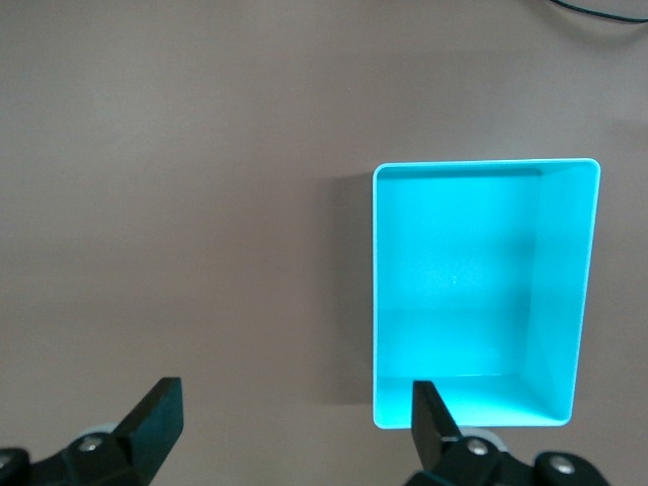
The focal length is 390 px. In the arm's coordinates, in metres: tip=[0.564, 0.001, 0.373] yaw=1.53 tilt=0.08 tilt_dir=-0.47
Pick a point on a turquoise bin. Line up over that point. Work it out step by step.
Turquoise bin: at (482, 243)
Where the gripper would land: (324, 238)
Offset right in the picture ≈ 0.214 m
Offset up in the picture ≈ -0.009 m
Picture right, in the arm's axes = (cos(yaw), sin(yaw)) = (cos(1.53), sin(1.53)) = (0.041, 0.999)
Picture up, in the arm's axes = (-sin(yaw), cos(yaw)) = (-0.999, 0.041)
Move = offset right × picture right + offset up × picture up = 0.214 × (0.041, 0.999) + (-0.009) × (-0.999, 0.041) = (0.018, 0.213) m
Target = tip + move = (0.564, 0.001) + (0.018, 0.213) = (0.582, 0.214) m
Distance to move = √(0.018² + 0.213²) = 0.214 m
Lined up before the move (within 0.02 m)? 0.214 ≥ 0.02, so no
